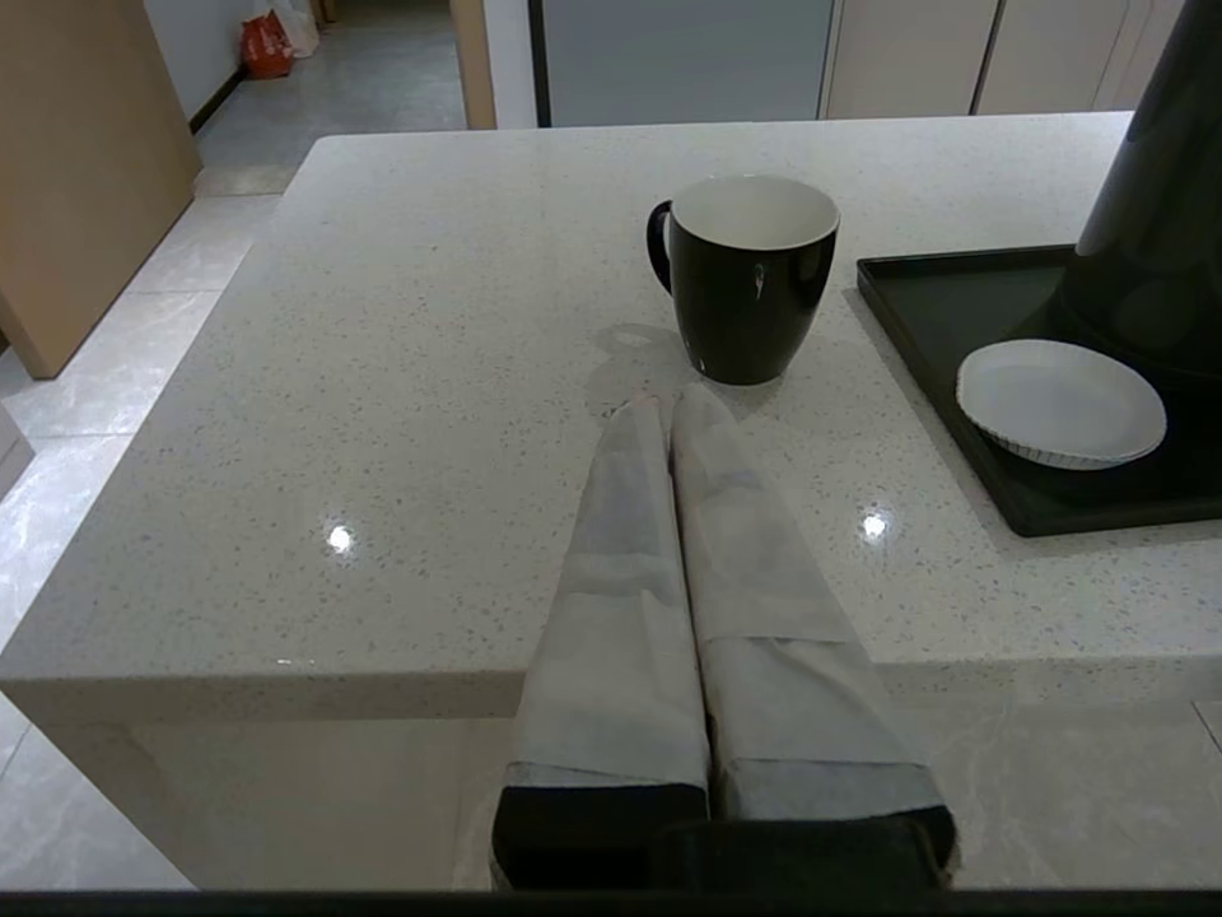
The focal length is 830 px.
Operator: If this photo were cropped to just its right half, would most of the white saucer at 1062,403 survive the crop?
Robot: yes
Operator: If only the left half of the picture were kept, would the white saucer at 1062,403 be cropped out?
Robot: yes
